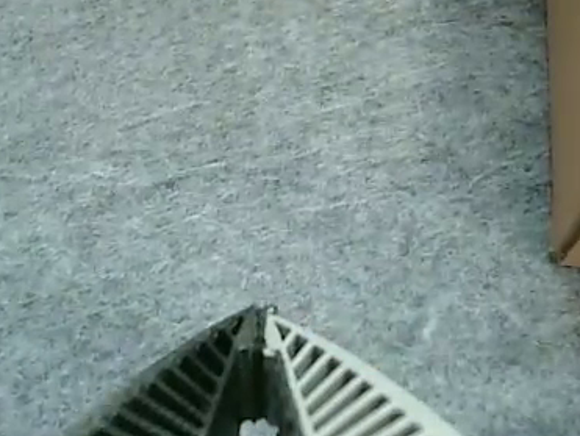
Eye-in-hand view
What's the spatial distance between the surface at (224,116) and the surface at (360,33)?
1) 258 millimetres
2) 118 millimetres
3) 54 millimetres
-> 3
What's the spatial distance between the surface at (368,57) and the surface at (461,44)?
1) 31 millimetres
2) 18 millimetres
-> 1
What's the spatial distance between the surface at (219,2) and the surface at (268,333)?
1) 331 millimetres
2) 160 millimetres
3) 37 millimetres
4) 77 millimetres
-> 2
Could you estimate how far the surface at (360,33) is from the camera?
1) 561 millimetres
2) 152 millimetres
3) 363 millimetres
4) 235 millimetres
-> 4
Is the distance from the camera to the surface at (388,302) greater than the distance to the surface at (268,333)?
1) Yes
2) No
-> 1
